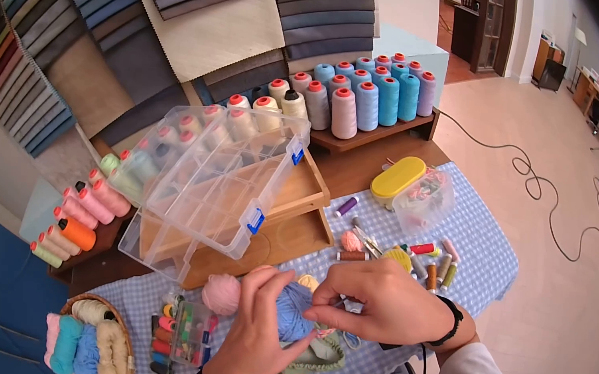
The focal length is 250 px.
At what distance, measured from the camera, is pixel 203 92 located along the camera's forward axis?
482 millimetres

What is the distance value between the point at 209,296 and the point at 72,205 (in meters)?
0.406

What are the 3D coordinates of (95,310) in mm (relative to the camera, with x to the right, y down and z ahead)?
(-423, 255, 328)

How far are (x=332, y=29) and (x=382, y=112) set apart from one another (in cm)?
21.0

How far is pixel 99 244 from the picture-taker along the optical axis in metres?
0.429

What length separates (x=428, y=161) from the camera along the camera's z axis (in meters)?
0.564

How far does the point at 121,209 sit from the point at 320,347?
50.0 cm

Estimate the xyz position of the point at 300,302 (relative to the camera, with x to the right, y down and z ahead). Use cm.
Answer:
(0.3, 11.5, 22.7)

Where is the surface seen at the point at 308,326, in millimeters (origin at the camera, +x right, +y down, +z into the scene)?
(13, 144, 225)

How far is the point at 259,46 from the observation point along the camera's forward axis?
1.372ft

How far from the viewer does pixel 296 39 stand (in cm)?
44.0

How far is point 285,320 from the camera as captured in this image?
0.700 feet

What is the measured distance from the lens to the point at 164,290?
1.461ft

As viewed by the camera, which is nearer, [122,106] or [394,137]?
[122,106]

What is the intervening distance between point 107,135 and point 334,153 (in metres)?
0.565

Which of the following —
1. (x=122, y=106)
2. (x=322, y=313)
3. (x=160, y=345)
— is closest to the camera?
(x=322, y=313)

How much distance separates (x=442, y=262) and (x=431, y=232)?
71mm

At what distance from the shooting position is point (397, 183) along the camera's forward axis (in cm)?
49.0

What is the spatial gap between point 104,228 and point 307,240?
49.0 centimetres

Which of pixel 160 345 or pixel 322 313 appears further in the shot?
pixel 160 345

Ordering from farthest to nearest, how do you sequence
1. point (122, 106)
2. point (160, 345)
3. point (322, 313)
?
1. point (122, 106)
2. point (160, 345)
3. point (322, 313)

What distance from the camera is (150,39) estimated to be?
0.310 meters
